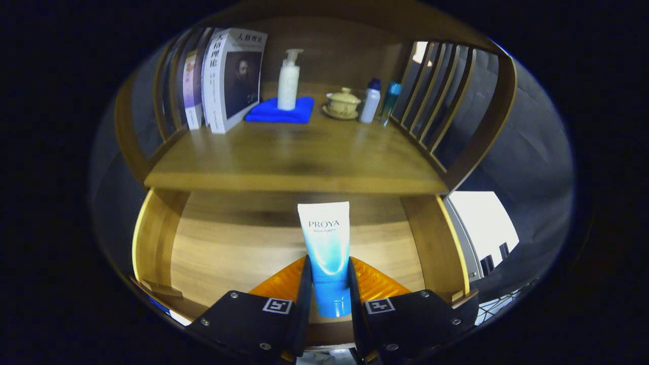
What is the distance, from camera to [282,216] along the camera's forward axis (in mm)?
286

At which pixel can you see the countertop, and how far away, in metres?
(294, 162), 0.225 metres

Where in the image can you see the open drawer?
(152,238)

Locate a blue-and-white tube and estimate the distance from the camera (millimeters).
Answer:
(327,253), 125 millimeters

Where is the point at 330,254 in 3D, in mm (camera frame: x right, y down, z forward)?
(1, 61, 125)

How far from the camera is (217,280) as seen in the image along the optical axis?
0.176 metres

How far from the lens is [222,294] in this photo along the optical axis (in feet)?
0.531

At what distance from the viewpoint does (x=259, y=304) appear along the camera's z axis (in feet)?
0.186

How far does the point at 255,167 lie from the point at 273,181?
40 mm

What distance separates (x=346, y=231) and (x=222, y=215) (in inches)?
9.68

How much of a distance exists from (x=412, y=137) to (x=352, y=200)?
0.227 meters

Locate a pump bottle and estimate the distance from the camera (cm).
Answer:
(288, 81), 26.9 cm

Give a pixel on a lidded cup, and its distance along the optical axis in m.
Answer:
[343,103], 0.310 m

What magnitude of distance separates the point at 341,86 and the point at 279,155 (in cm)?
32.6

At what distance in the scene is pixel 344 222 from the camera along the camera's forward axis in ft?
0.411

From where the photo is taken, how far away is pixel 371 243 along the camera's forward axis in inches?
10.99

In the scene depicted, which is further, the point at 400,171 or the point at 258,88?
the point at 258,88

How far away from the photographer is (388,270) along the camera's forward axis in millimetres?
245

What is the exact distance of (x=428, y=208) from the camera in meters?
0.258

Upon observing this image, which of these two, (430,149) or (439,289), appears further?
(430,149)

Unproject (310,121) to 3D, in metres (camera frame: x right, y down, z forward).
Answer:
(-0.040, -0.165, 0.327)

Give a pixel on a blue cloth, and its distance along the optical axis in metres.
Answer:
(281,112), 0.299 metres

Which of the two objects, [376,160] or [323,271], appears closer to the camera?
[323,271]
